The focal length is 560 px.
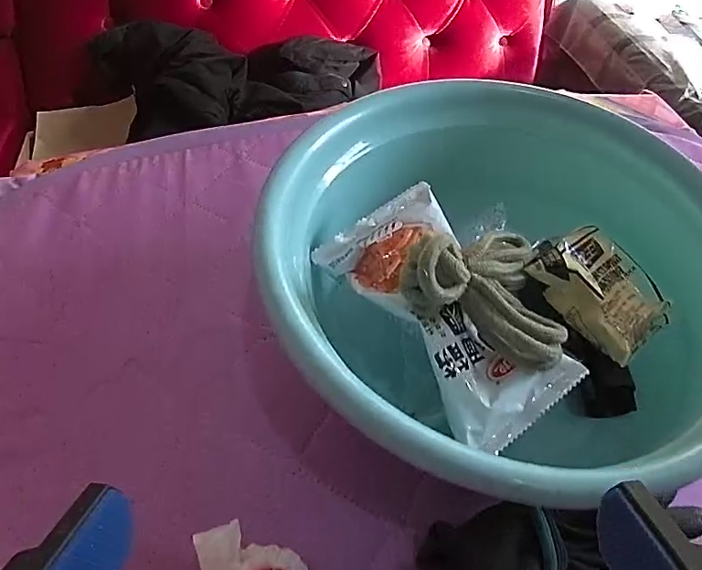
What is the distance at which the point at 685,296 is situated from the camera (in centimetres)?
29.3

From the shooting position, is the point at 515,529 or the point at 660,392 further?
the point at 660,392

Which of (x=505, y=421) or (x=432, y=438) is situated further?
(x=505, y=421)

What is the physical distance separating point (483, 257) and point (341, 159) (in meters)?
0.102

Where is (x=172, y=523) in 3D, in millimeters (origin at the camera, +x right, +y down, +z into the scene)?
(-88, 115, 246)

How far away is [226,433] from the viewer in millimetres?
281

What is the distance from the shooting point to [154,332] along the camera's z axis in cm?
31.9

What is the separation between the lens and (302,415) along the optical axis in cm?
29.1

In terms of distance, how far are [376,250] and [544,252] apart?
0.092 m

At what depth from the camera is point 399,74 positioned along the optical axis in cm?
111.5

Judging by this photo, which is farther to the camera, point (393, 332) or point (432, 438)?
point (393, 332)

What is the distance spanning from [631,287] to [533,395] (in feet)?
0.314

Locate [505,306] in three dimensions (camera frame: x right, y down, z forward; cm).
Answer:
(6.9, 0.9, 24.6)

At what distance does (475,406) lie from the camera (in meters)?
0.241

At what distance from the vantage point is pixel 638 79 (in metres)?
1.069

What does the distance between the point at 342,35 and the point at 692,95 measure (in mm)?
733

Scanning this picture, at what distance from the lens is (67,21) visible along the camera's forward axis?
34.77 inches

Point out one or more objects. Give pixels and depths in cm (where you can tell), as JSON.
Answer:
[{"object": "white snack packet", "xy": [490, 376], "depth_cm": 24.7}, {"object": "tan packet", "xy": [613, 290], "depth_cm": 28.4}, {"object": "coiled beige rope", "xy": [490, 290]}]
